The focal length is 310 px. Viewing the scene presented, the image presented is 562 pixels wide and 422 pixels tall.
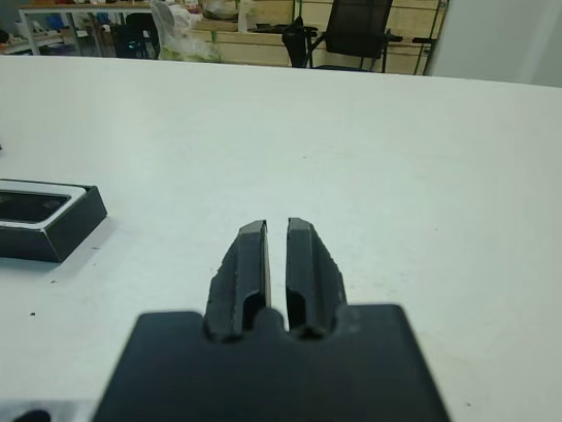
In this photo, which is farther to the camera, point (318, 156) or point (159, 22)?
point (159, 22)

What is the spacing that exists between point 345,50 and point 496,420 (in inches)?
99.68

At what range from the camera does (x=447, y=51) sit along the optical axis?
7.551 ft

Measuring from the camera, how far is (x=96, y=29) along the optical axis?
146.31 inches

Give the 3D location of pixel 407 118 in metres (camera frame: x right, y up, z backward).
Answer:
(0.158, 0.115, -0.397)

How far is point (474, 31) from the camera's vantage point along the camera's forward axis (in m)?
2.197

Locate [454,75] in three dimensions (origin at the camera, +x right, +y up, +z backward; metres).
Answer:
(1.271, 0.986, -2.350)

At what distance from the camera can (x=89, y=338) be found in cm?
12.7

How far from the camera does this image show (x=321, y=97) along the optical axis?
1.519ft

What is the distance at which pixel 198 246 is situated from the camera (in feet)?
0.598

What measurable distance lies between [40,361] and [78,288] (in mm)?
40

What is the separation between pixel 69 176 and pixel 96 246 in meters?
0.102

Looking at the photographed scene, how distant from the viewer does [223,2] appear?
275.8 cm

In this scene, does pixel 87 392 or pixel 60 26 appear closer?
pixel 87 392

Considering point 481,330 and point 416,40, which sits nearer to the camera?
point 481,330

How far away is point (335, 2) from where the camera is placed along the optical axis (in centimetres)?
225.0

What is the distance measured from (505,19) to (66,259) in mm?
2827

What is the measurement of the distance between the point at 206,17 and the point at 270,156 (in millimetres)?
3094

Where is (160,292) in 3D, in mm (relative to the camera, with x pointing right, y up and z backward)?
(-61, -41, -151)

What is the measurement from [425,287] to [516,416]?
0.216 feet

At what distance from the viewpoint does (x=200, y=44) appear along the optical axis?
2.474 meters

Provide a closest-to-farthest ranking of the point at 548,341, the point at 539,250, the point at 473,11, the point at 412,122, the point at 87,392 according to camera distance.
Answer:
1. the point at 87,392
2. the point at 548,341
3. the point at 539,250
4. the point at 412,122
5. the point at 473,11

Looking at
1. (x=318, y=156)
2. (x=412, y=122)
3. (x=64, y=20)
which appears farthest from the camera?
(x=64, y=20)
